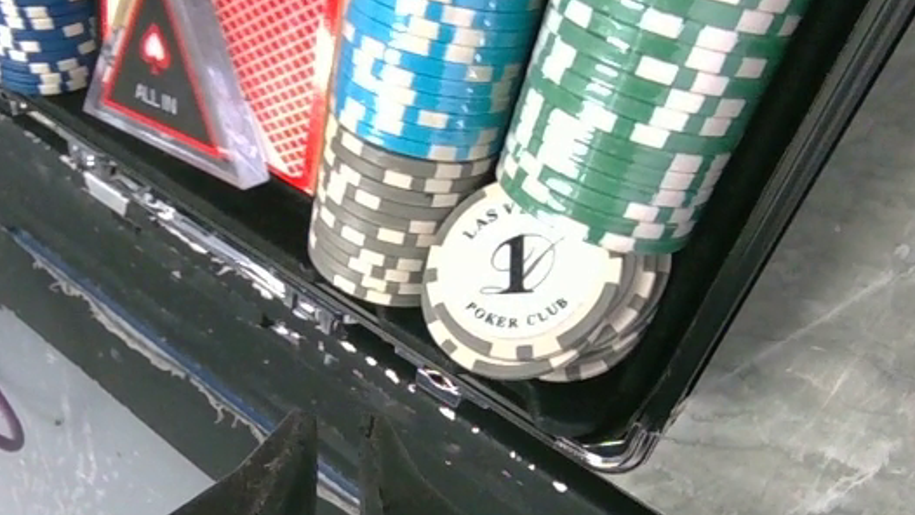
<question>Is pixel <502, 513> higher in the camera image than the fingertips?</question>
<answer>nope</answer>
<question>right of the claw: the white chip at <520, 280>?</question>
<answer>yep</answer>
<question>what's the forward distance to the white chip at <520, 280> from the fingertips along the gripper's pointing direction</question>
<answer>about 0.024 meters</answer>
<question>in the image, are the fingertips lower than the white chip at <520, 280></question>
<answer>yep</answer>
